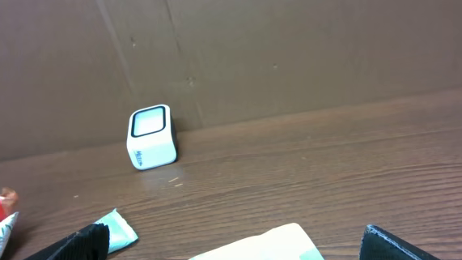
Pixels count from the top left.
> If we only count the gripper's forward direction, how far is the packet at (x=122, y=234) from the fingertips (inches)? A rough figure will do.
8 in
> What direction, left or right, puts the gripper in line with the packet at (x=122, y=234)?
Left
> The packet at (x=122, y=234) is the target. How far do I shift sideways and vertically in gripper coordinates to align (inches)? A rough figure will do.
Left 6 in, down 7 in
